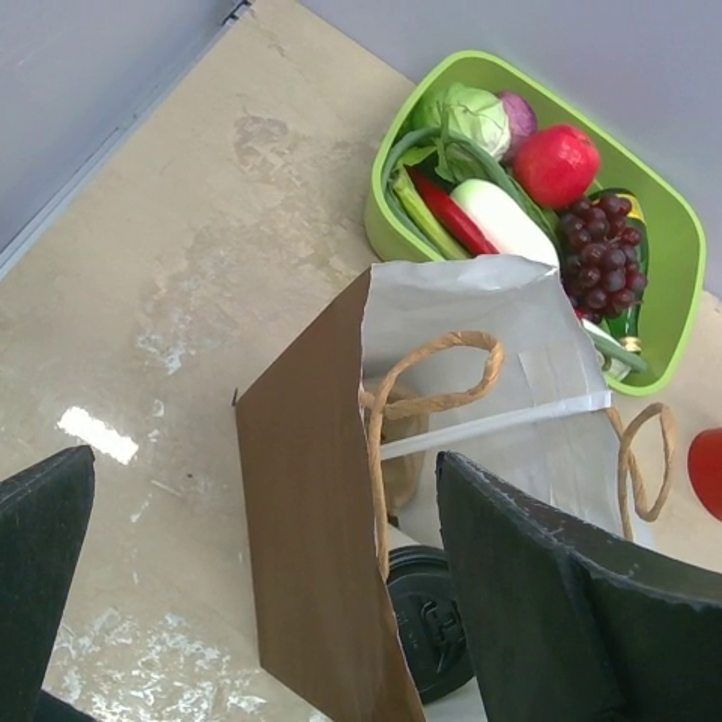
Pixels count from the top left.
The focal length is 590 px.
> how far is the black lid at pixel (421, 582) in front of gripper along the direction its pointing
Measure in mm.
41 millimeters more.
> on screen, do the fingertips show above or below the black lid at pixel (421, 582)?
The fingertips appear above the black lid at pixel (421, 582) in the photo.
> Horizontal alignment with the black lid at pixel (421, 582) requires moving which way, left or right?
Right, I think.
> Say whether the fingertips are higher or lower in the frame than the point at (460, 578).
In the frame, the fingertips appear higher than the point at (460, 578).
